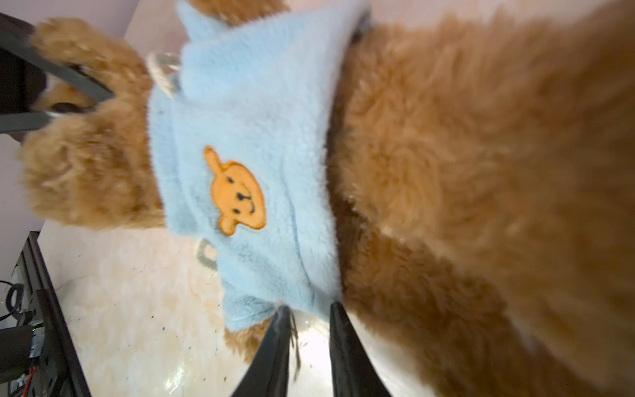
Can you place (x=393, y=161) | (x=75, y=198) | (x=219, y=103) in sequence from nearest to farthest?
(x=393, y=161), (x=219, y=103), (x=75, y=198)

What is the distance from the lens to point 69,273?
13.90 inches

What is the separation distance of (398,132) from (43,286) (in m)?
0.603

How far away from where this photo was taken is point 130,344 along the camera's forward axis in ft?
0.775

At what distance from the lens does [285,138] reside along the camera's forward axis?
7.3cm

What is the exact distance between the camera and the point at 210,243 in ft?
0.416

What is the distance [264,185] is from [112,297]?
31.6 centimetres

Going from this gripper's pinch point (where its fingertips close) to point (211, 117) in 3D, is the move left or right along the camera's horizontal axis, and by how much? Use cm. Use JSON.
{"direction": "left", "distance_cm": 3.8}

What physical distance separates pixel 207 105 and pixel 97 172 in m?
0.075

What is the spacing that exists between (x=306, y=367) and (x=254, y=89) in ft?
0.503

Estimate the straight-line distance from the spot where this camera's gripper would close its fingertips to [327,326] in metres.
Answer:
0.057

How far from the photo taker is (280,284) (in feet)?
0.340

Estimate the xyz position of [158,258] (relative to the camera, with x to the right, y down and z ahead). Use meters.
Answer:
(-0.165, 0.073, 0.246)

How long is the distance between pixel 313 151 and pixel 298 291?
0.063 metres

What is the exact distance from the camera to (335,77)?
62 mm

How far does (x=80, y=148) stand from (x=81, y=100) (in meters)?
0.056

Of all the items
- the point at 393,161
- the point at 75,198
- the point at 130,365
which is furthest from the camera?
the point at 130,365

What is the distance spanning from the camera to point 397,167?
0.065m

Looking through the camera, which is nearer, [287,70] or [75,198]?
[287,70]

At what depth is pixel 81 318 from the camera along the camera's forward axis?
0.988 ft

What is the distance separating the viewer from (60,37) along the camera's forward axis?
120 mm

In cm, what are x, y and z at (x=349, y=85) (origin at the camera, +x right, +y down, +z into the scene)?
(1.3, -3.0, 7.0)

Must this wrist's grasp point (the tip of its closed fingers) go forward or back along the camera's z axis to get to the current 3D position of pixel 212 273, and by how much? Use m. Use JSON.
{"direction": "forward", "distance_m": 0.105}

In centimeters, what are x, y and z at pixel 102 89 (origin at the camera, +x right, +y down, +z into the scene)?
(-12.8, -5.7, 13.8)

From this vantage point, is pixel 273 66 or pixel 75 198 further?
pixel 75 198

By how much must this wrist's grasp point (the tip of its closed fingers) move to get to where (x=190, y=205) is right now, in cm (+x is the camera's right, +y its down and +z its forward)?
(-5.9, -4.2, 2.1)

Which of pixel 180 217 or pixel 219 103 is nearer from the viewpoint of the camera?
pixel 219 103
